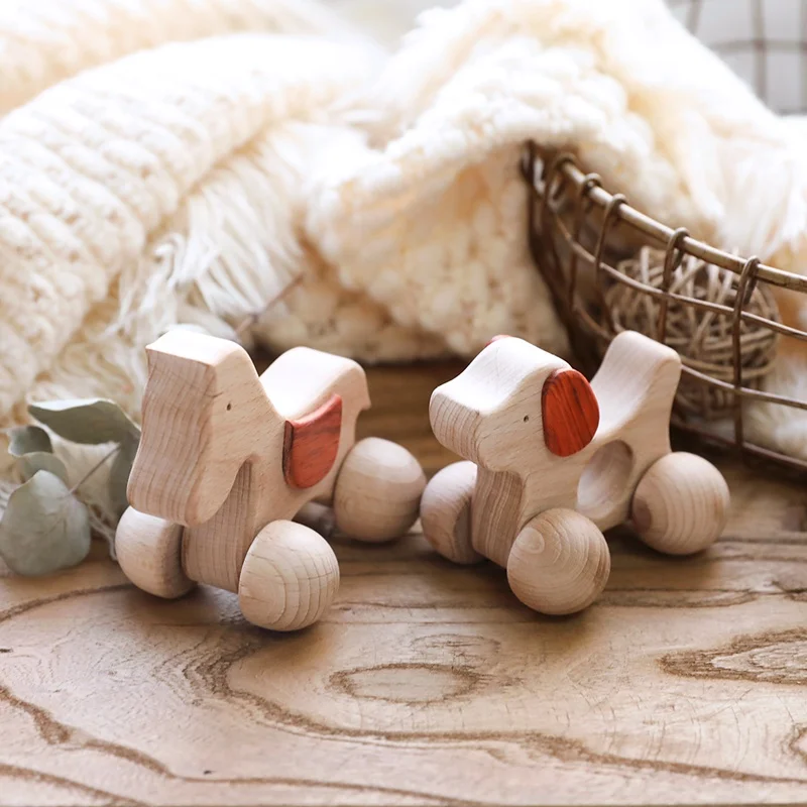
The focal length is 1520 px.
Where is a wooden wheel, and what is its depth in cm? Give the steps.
Location: (287, 577)
Edges: (269, 628), (306, 527)
Span in pixels = √((306 - 269)² + (628 - 527)²) = 108 px
Physical span ≈ 3.3 cm
Distance from the camera = focal length × physical span / span in pixels = 1520 × 3.3 / 108 = 46.4 cm
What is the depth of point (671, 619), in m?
0.497
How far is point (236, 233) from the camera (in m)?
0.593
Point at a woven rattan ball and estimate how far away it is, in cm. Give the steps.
Location: (696, 326)
Edges: (623, 261), (761, 382)
Span in pixels = √((761 - 623)² + (382 - 261)²) = 184 px
Physical span ≈ 6.8 cm
Distance from the camera = focal length × physical span / span in pixels = 1520 × 6.8 / 184 = 56.2 cm
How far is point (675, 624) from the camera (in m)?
0.494
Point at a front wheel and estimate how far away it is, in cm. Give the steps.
Location: (559, 563)
Edges: (533, 609), (584, 515)
Span in pixels = √((584 - 533)² + (609 - 515)²) = 107 px
Physical span ≈ 3.4 cm
Distance from the camera = focal length × physical span / span in pixels = 1520 × 3.4 / 107 = 48.3 cm
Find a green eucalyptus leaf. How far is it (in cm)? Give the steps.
Location: (86, 420)
Edges: (28, 411), (139, 430)
Span in pixels = √((139 - 28)² + (430 - 411)²) = 113 px
Physical span ≈ 3.8 cm
Distance from the camera = focal length × physical span / span in pixels = 1520 × 3.8 / 113 = 51.1 cm
